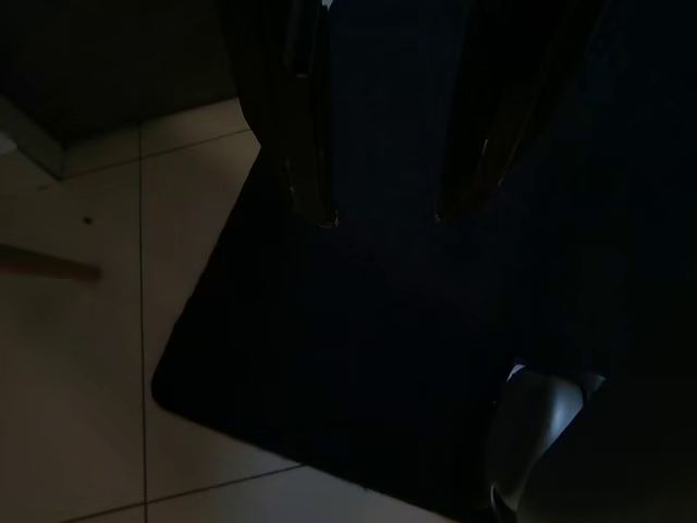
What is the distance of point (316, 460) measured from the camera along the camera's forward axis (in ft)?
1.999

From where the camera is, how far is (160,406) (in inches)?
26.72

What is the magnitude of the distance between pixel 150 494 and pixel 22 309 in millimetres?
442

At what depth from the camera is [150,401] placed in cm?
68.7

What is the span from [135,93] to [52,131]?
0.612 ft

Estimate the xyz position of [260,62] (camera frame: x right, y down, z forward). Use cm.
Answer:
(-1.3, -2.8, 6.2)

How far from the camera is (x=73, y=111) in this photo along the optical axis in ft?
2.686

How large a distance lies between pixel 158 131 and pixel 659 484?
3.121 ft

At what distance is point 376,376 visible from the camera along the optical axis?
642mm

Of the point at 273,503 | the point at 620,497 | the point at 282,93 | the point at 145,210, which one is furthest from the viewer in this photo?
the point at 145,210

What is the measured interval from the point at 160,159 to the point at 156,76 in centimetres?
15.7

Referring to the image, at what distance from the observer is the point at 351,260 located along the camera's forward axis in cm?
73.1

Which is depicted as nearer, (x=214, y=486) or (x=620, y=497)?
(x=620, y=497)

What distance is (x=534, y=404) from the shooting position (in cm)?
31.3

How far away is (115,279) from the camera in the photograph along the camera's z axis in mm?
802

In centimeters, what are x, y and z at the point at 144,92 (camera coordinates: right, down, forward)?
(-38.8, -32.4, 82.0)

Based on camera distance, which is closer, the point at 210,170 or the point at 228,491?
the point at 228,491

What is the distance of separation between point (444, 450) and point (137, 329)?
1.747 ft

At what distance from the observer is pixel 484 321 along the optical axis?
647 mm

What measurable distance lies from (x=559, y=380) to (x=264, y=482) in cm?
45.6

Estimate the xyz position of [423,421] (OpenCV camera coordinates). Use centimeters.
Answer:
(9.6, 21.2, 61.0)

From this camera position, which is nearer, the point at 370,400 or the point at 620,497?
the point at 620,497

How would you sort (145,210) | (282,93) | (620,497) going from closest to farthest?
(282,93) < (620,497) < (145,210)
